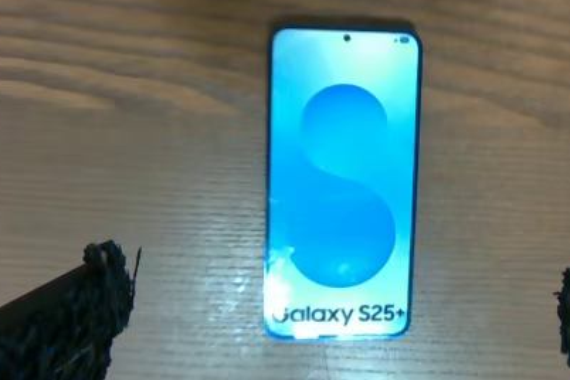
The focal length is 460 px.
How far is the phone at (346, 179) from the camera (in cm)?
22.8
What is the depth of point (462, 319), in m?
0.250
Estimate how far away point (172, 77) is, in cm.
22.4
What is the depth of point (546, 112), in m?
0.246
